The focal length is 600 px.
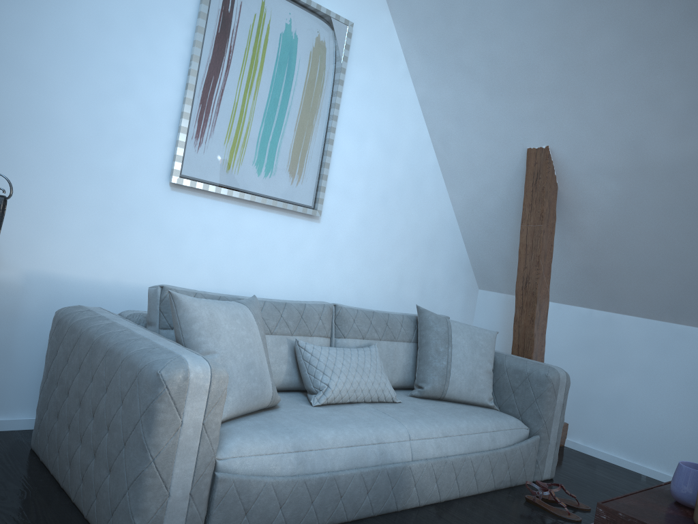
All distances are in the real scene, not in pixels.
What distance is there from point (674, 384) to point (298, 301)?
7.89 feet

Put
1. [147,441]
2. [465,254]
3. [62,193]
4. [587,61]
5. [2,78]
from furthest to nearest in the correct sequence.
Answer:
[465,254] → [587,61] → [62,193] → [2,78] → [147,441]

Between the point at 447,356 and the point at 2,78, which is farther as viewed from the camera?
the point at 447,356

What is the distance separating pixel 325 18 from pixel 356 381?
6.89ft

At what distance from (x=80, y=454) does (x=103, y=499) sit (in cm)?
25

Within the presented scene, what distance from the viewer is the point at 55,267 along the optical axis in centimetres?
272

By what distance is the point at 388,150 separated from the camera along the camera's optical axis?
400 centimetres

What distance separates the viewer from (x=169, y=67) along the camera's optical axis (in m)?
2.97

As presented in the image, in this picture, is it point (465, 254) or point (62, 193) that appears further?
point (465, 254)

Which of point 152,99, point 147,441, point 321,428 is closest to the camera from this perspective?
point 147,441

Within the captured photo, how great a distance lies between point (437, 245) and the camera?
4431mm

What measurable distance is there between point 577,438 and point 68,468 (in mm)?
3217

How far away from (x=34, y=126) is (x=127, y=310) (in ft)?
3.06

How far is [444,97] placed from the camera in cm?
397

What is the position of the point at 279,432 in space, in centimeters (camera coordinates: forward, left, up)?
(220, 25, -62)

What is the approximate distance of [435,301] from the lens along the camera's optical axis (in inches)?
176

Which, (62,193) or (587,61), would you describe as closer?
(62,193)

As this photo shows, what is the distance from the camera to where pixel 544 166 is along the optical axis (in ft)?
12.0

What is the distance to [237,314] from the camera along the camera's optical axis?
2.36 m

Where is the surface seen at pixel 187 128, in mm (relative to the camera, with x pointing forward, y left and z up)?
(3031, 808, 668)

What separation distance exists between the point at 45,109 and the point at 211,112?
79 centimetres

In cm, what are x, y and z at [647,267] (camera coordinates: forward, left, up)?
(362, -179, -3)

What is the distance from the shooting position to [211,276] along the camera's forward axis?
324 centimetres
